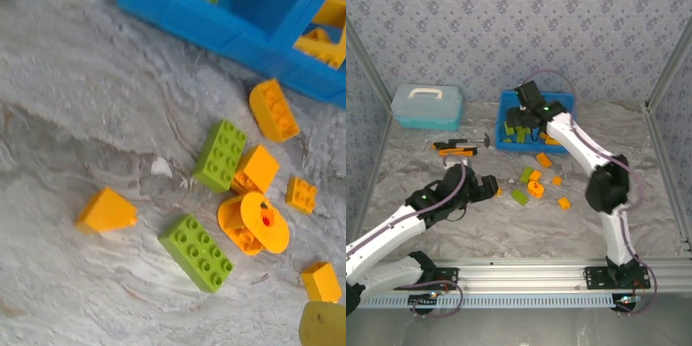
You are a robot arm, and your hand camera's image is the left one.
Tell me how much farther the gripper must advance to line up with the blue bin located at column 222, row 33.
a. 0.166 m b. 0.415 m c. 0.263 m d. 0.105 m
c. 0.263 m
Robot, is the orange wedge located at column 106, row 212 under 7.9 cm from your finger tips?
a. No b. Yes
a. No
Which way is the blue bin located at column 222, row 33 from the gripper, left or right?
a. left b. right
b. right
